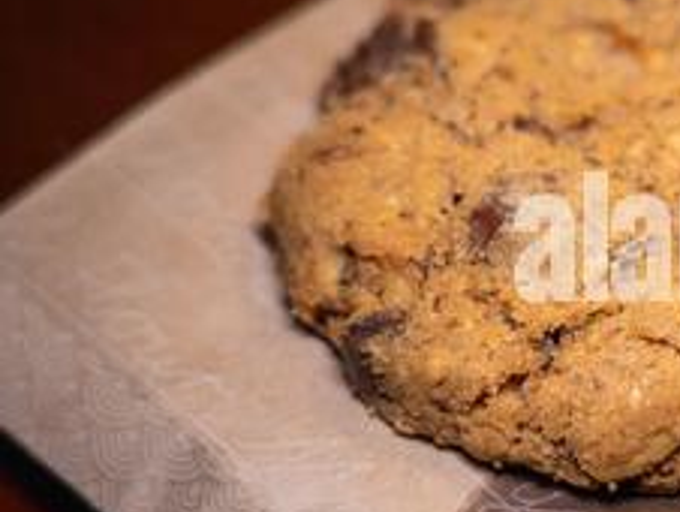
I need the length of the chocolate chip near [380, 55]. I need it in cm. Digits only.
1.6
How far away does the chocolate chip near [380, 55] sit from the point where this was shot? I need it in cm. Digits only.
27.6
